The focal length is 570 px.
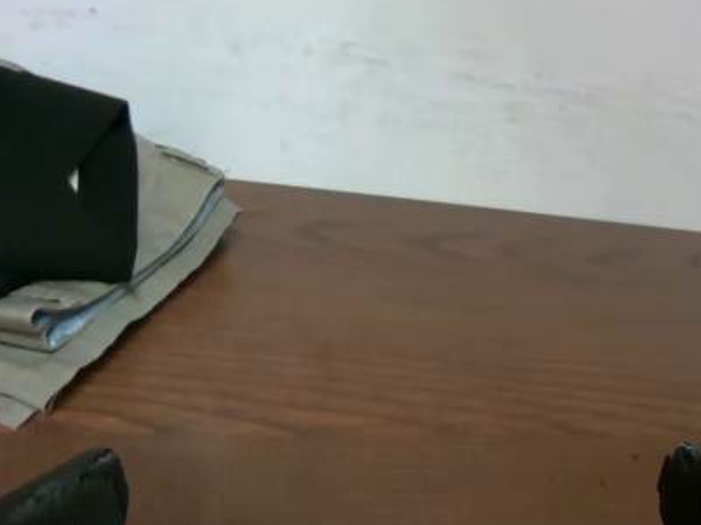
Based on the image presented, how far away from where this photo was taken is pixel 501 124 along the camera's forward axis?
23.37 inches

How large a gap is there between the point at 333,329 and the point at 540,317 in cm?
18.1

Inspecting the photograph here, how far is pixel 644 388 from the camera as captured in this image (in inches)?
15.77

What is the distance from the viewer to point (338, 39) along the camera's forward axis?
1.767 feet

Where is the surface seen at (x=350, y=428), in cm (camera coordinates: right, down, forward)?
(0.0, 9.7, 32.8)

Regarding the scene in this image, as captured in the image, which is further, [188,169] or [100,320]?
[188,169]

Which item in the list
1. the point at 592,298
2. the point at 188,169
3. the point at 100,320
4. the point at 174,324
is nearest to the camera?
the point at 100,320

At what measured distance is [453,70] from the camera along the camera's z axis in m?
0.561

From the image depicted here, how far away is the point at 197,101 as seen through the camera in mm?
555

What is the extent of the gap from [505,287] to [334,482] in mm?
268

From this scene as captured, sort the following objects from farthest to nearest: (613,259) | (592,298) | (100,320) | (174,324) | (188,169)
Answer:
(613,259)
(592,298)
(188,169)
(174,324)
(100,320)

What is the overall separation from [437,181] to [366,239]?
13.7 cm

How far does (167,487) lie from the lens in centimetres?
27.9

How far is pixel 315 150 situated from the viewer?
0.590 m

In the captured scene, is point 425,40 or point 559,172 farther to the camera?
point 559,172

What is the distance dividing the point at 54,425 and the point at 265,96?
1.187 feet

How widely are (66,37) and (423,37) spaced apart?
1.049 ft

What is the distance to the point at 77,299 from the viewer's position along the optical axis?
1.063 feet

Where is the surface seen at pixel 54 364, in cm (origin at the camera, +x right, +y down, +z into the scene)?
(-15.5, 5.4, 30.7)

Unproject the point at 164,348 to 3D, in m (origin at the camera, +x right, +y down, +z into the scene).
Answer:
(-0.116, 0.054, 0.363)

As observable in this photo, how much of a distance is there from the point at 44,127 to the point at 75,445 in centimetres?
21.5

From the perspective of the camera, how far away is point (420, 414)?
0.346 m

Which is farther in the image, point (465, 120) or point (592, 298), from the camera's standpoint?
point (465, 120)
